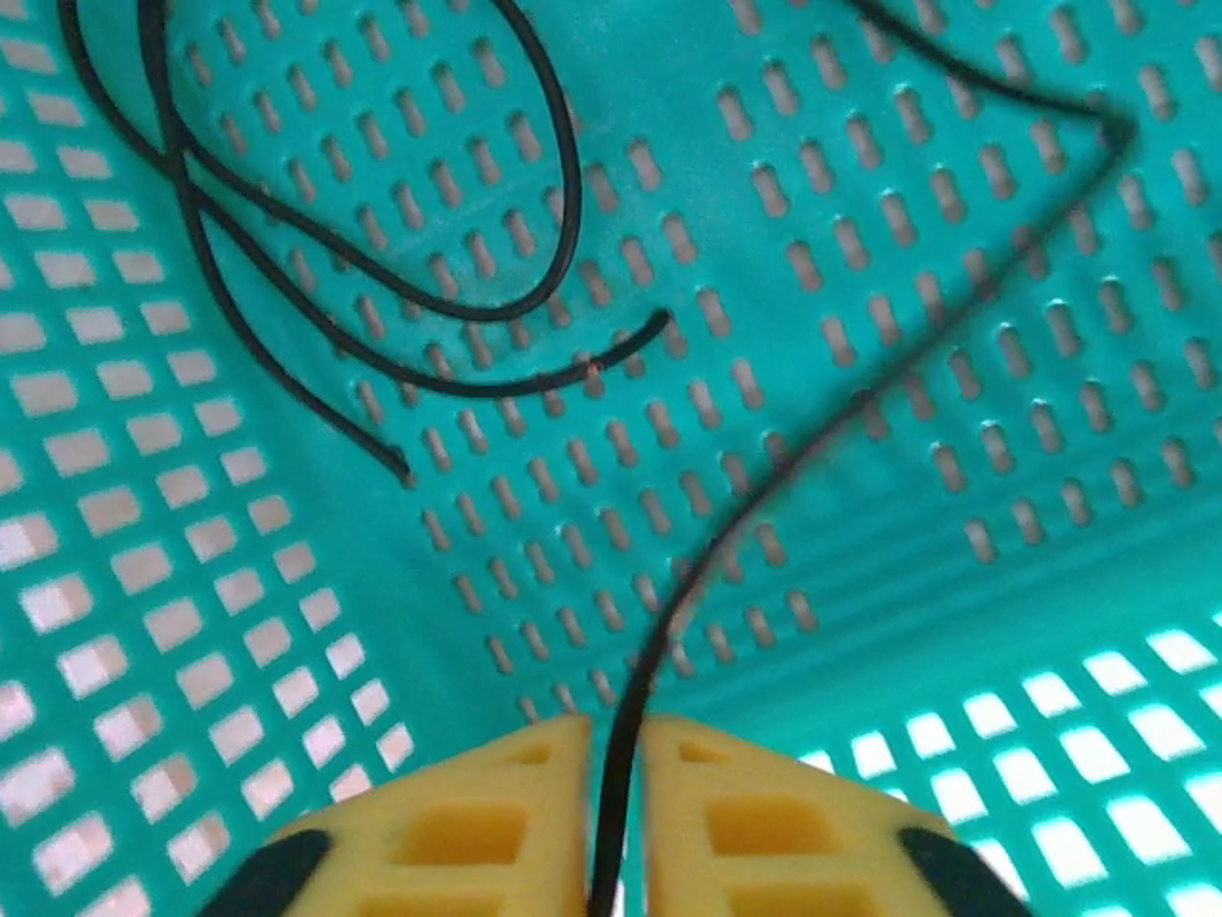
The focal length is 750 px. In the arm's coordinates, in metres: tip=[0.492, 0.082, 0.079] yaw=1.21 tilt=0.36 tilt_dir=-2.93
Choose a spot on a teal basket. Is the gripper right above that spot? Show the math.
Teal basket: pixel (252, 629)
Where the gripper would land: (674, 598)
Gap right in the picture ≈ -0.071 m
Gap up in the picture ≈ 0.001 m
Picture right, in the arm's axes = (cos(yaw), sin(yaw)) = (cos(1.21), sin(1.21)) = (0.353, 0.936)
Picture up, in the arm's axes = (-sin(yaw), cos(yaw)) = (-0.936, 0.353)
Move = gap right * picture right + gap up * picture up = -0.071 * (0.353, 0.936) + 0.001 * (-0.936, 0.353) = (-0.026, -0.066) m
Goal = tip + move = (0.492, 0.082) + (-0.026, -0.066) = (0.466, 0.016) m
Length of the move = sqrt((-0.026)^2 + (-0.066)^2) = 0.071 m
Lined up (within 0.02 m)? 0.071 >= 0.02, so no
